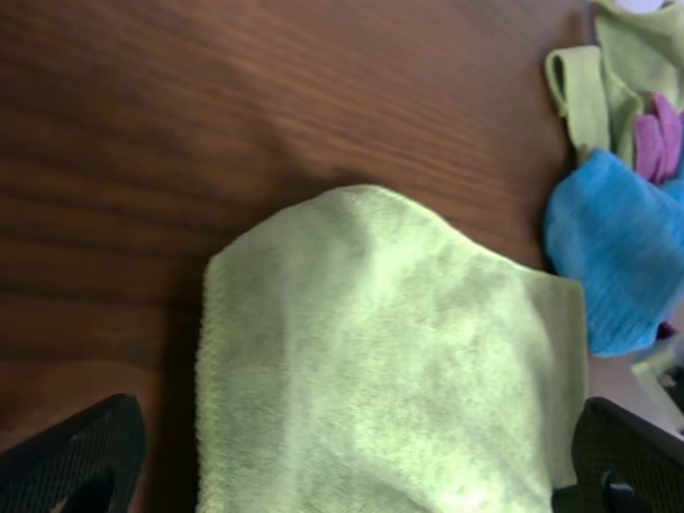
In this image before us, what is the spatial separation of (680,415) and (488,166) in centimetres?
16.4

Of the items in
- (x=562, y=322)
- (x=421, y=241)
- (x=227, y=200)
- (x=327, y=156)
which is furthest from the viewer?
(x=562, y=322)

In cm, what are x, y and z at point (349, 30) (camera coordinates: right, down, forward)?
(0.3, -10.1, 20.6)

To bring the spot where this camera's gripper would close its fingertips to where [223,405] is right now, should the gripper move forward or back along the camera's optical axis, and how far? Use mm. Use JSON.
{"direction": "forward", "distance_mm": 38}

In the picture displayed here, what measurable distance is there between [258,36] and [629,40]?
1.471 ft

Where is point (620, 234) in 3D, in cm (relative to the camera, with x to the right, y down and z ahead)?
(22.0, -1.7, 35.8)

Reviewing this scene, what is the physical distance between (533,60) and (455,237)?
21.0 cm

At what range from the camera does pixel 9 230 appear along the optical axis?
0.11 metres

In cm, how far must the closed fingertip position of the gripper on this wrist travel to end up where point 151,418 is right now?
6.4

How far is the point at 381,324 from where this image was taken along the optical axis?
0.19 m

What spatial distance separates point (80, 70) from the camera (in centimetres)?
12.6

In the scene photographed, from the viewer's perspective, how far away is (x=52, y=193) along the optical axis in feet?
0.39

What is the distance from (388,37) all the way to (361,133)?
0.195 feet

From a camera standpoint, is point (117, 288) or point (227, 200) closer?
point (117, 288)

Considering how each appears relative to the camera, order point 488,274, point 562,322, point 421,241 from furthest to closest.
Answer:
point 562,322 > point 488,274 > point 421,241

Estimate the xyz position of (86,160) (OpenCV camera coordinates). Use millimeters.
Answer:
(-68, -26, 124)

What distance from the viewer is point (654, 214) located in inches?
14.55

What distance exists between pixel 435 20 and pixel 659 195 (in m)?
0.26

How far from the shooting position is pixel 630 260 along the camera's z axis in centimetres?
35.8

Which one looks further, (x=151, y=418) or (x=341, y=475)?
(x=341, y=475)

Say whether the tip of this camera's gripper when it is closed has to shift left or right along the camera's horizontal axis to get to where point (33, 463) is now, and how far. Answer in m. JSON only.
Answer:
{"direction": "left", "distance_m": 0.046}

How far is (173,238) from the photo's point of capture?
0.455 ft

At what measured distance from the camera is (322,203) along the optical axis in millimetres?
171

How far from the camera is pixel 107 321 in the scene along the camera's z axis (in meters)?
0.12

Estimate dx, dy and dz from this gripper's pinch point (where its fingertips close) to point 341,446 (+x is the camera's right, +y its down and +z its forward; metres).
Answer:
(-0.002, 0.033, 0.068)
